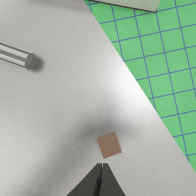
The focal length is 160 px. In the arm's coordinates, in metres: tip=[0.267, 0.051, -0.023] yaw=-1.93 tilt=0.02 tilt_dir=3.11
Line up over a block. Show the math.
Block: at (109, 145)
Spot straight below the gripper: (104, 156)
Offset right in the picture ≈ 0.005 m
Offset up in the picture ≈ 0.013 m
Picture right, in the arm's axes = (cos(yaw), sin(yaw)) = (cos(-1.93), sin(-1.93)) = (-0.352, -0.936)
Picture up, in the arm's axes = (-sin(yaw), cos(yaw)) = (0.936, -0.352)
Move = offset right × picture right + offset up × picture up = 0.005 × (-0.352, -0.936) + 0.013 × (0.936, -0.352) = (0.010, -0.009) m
Goal = tip + move = (0.267, 0.051) + (0.010, -0.009) = (0.277, 0.042) m
Length of the move = √(0.010² + (-0.009)²) = 0.013 m
Already lined up (within 0.02 m)? 0.013 < 0.02, so yes
